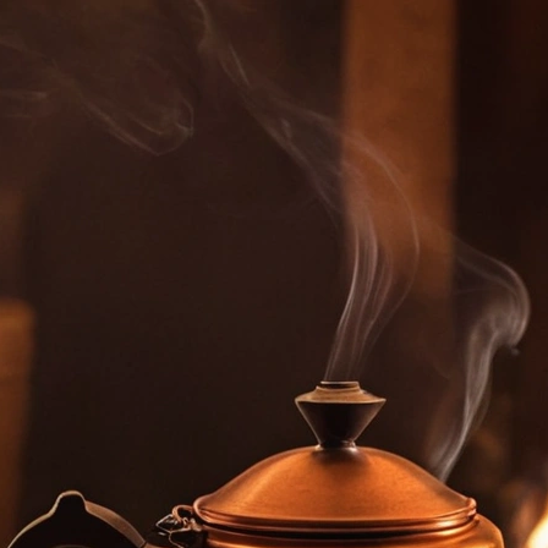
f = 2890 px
max dimension of the kettle lid at <338, 482> = 0.09 meters
